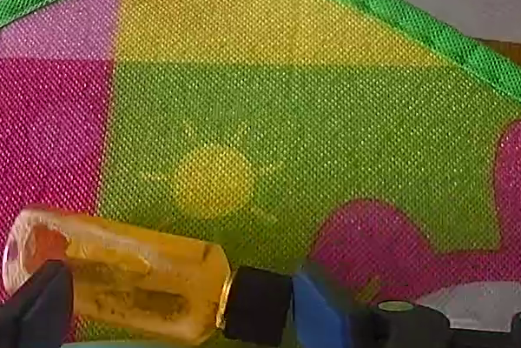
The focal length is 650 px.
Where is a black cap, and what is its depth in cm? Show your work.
Position in the image: (260, 294)
Opposite edges: (248, 341), (266, 270)
Size in the image = sqrt((266 - 248)^2 + (341 - 270)^2) = 73 px
True size ≈ 1.7 cm
Distance from the camera = focal length * true size / size in the image = 650 * 1.7 / 73 = 15.1 cm
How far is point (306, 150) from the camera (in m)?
0.201
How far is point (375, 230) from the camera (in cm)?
18.7
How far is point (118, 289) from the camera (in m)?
0.163
